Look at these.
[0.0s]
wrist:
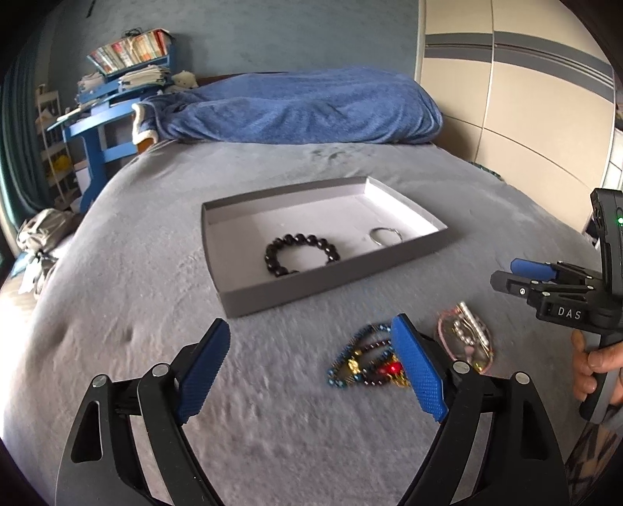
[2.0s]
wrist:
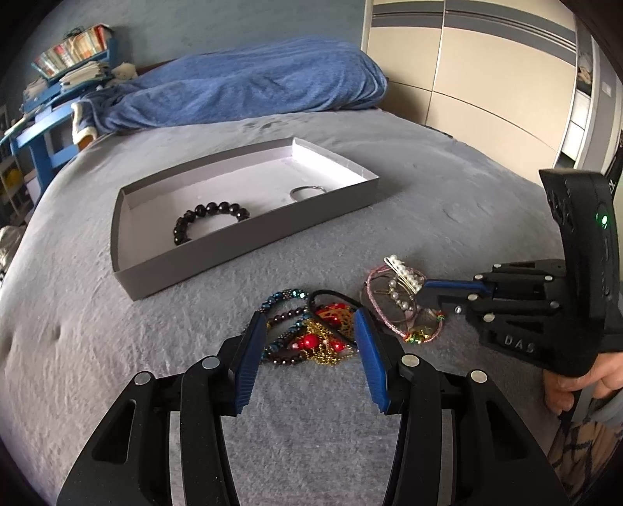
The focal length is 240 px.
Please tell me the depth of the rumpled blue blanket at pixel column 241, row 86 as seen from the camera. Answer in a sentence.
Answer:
I'd say 28.8 inches.
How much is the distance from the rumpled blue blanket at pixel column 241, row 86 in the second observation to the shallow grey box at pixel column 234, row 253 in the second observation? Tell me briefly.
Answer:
Best guess: 34.4 inches.
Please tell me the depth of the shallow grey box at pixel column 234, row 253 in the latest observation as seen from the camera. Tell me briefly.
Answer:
Approximately 7.9 inches.
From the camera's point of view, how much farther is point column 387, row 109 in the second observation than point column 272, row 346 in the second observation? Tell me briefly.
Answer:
Looks like 54.8 inches.
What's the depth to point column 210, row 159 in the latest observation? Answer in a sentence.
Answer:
Point column 210, row 159 in the latest observation sits about 12.2 inches away.
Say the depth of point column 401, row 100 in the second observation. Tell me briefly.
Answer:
Around 54.5 inches.
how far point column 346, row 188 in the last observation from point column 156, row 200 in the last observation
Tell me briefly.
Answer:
roughly 10.0 inches
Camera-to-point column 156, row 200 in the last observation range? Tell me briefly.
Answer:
10.9 inches or so.
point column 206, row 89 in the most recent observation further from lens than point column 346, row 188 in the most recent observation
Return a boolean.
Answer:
True
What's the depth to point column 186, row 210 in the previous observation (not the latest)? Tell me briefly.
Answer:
About 14.5 inches from the camera.
